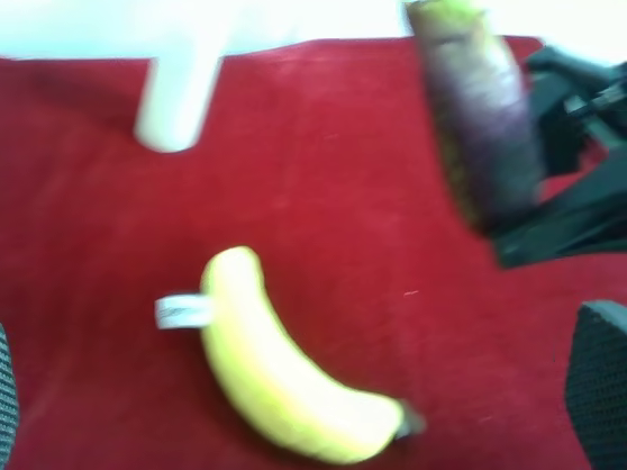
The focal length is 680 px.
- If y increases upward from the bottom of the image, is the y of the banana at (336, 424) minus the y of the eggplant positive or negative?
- negative
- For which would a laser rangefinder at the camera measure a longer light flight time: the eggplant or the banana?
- the banana
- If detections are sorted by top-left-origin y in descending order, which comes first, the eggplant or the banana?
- the banana
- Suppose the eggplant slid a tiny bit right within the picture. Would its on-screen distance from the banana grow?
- yes
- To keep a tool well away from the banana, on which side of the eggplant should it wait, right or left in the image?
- right
